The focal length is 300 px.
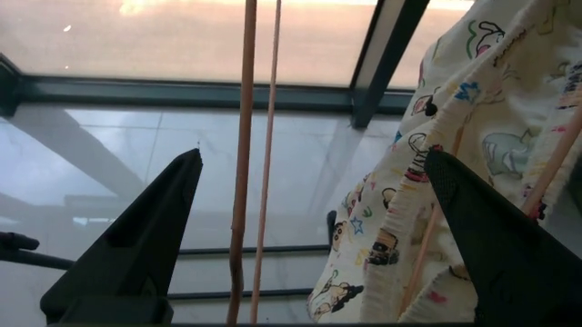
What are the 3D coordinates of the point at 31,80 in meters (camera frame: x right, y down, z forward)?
(-0.910, -0.296, 1.029)

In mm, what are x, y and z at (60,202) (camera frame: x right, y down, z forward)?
(-711, 118, 907)

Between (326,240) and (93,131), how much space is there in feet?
2.859

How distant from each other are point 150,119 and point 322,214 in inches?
26.90

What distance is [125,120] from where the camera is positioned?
1.031m

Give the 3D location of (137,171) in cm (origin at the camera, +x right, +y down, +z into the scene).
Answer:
(-50.0, 2.3, 96.9)

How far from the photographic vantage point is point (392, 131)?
3.466 feet

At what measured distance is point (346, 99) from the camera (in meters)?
1.068

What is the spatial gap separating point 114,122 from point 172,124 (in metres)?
0.203

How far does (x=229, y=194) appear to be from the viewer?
0.962 metres

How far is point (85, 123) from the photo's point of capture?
1.019m

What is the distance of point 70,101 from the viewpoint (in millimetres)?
1044

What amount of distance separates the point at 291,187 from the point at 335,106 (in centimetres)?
33.8

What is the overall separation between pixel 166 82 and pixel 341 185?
28.78 inches

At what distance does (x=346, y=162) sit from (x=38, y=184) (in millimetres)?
995

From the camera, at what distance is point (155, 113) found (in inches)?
41.16

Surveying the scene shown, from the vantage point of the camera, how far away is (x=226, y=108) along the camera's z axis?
1.068 meters

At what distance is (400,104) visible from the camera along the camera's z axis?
1.078 metres
